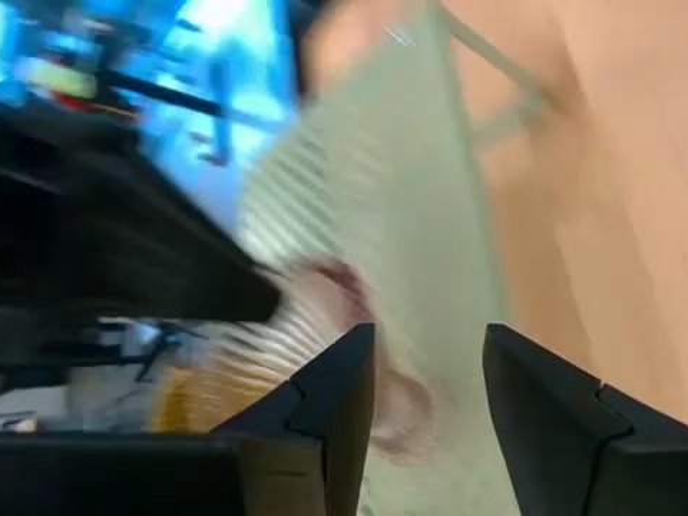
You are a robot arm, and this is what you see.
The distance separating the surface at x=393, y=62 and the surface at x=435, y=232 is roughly ten centimetres.
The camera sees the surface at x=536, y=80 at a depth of thirty-three centimetres.
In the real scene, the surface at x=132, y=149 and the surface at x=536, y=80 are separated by twenty-nine centimetres, point to point.
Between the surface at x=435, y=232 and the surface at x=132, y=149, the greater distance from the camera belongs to the surface at x=435, y=232.
